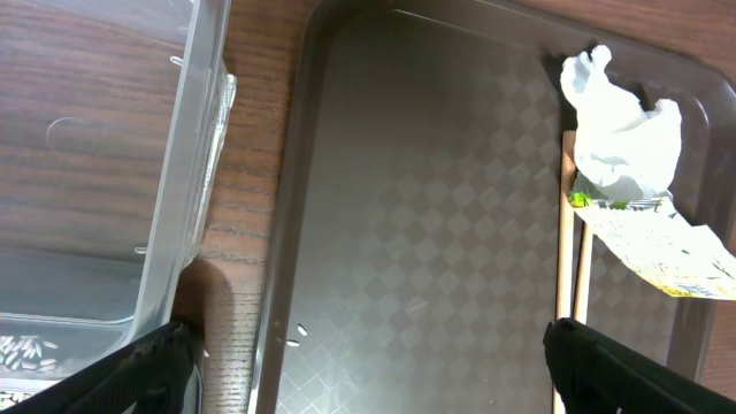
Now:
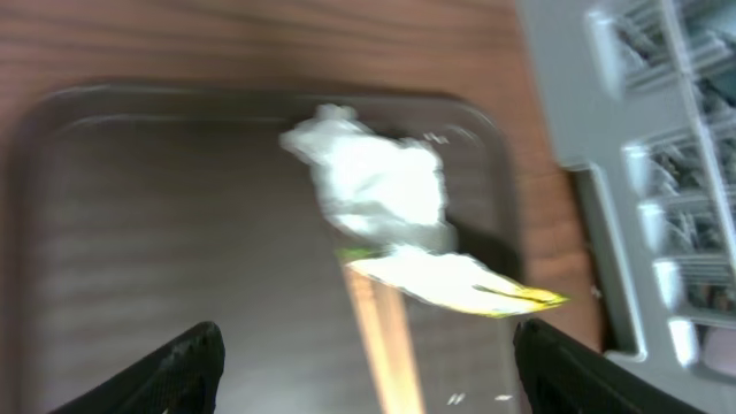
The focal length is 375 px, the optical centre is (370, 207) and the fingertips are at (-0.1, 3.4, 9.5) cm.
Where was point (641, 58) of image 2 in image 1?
out of view
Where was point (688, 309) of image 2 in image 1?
out of view
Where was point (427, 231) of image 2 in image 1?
[658, 197]
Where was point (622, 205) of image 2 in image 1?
out of view
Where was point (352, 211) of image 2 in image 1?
[594, 160]
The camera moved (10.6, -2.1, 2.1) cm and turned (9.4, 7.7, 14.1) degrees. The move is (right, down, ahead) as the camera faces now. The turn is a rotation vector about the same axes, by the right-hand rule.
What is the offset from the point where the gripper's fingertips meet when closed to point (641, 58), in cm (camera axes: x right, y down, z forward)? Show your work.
Match in image 1: out of view, so can't triangulate
Depth ≈ 24.0 cm
Right of the camera ≈ 17.6 cm
Down from the camera ≈ -9.7 cm
From the fingertips = (right, down, depth) − fingertips = (17.6, -9.7, 24.0) − (-0.1, 3.4, 9.5) = (17.7, -13.1, 14.5) cm
If I closed now, would that point be between the fingertips? no
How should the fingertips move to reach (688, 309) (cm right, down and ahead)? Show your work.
Match in image 1: out of view, so can't triangulate
Depth ≈ 24.3 cm
Right of the camera ≈ 20.9 cm
Down from the camera ≈ 6.7 cm
From the fingertips = (right, down, depth) − fingertips = (20.9, 6.7, 24.3) − (-0.1, 3.4, 9.5) = (21.0, 3.3, 14.8) cm
If I closed now, would that point be between the fingertips? no
